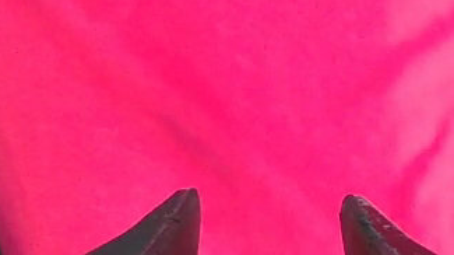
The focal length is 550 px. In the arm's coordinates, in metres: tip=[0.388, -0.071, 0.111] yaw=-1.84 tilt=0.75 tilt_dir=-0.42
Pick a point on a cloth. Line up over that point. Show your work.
Cloth: at (435, 6)
Where the gripper would land: (242, 153)
Offset right in the picture ≈ 0.086 m
Offset up in the picture ≈ 0.065 m
Picture right, in the arm's axes = (cos(yaw), sin(yaw)) = (cos(-1.84), sin(-1.84)) = (-0.266, -0.964)
Picture up, in the arm's axes = (-sin(yaw), cos(yaw)) = (0.964, -0.266)
Move = offset right × picture right + offset up × picture up = 0.086 × (-0.266, -0.964) + 0.065 × (0.964, -0.266) = (0.040, -0.100) m
New position = tip + move = (0.388, -0.071) + (0.040, -0.100) = (0.428, -0.171) m
Length of the move = √(0.040² + (-0.100)²) = 0.108 m
Already lined up (within 0.02 m)? 0.108 ≥ 0.02, so no
